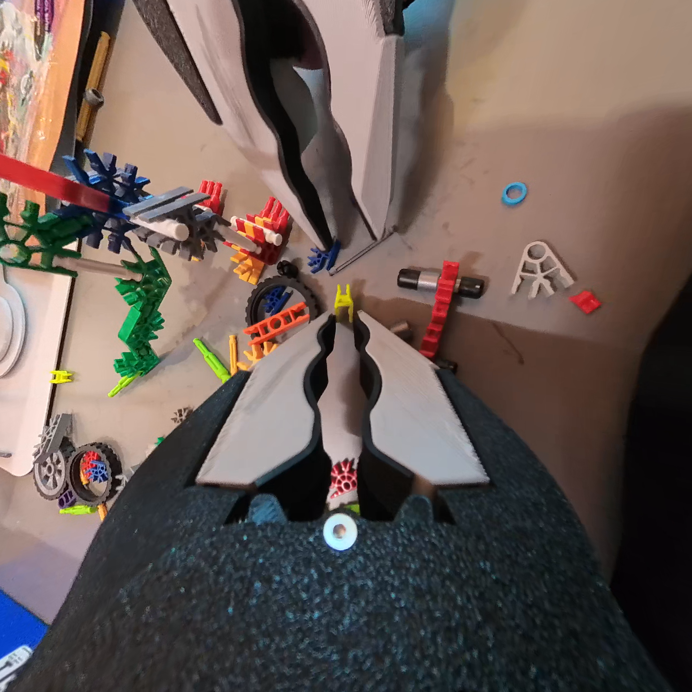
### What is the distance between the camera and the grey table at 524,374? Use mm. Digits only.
127

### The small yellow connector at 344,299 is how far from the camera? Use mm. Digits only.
145

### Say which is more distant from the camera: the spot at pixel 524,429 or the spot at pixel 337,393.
spot at pixel 337,393

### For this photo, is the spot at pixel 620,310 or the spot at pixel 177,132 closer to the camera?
spot at pixel 620,310

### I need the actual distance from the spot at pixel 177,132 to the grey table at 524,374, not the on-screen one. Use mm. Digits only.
269

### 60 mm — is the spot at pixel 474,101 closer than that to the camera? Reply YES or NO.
NO

